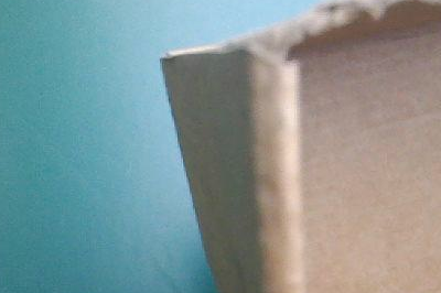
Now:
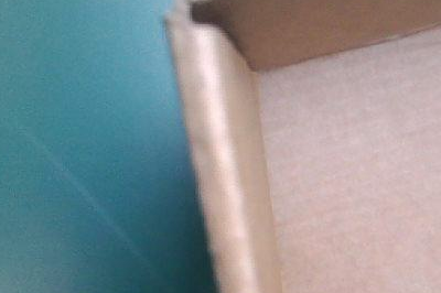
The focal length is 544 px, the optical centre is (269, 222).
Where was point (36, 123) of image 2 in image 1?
[93, 174]
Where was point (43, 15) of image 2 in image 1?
[105, 110]
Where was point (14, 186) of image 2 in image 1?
[73, 213]
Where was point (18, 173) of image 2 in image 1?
[76, 205]
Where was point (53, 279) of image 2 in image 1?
[90, 278]
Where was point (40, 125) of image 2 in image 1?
[95, 174]
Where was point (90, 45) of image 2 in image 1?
[133, 128]
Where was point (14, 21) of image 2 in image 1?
[87, 113]
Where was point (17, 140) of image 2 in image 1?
[79, 184]
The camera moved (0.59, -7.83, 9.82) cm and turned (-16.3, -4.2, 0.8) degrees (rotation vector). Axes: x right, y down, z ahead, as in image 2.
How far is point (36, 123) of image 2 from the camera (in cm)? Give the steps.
Same point in image 1: (93, 174)
Lens distortion: small
Corrected for the turn = (93, 174) rotated by (16.3, 4.2, -0.8) degrees = (124, 15)
Disparity in y = 15 - 123 = -108 px
Pixels from centre = 15 - 222 = -207 px
Depth = (focal length * move down - pixels from centre * move ahead) / disparity = (544 * (-7.83) - (-207) * 9.82) / (-108) = (-4259.52 - (-2032.74)) / (-108) = -2226.78 / (-108) = 20.6 cm
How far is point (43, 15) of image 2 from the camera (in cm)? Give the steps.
Same point in image 1: (105, 110)
Lens distortion: small
Corrected for the turn = (105, 110) rotated by (16.3, 4.2, -0.8) degrees = (130, -60)
Disparity in x = 130 - 43 = 87 px
Pixels from centre = 130 - 269 = -139 px
Depth = (focal length * move right - pixels from centre * move ahead) / disparity = (544 * 0.59 - (-139) * 9.82) / 87 = (320.96 - (-1364.98)) / 87 = 1685.94 / 87 = 19.4 cm
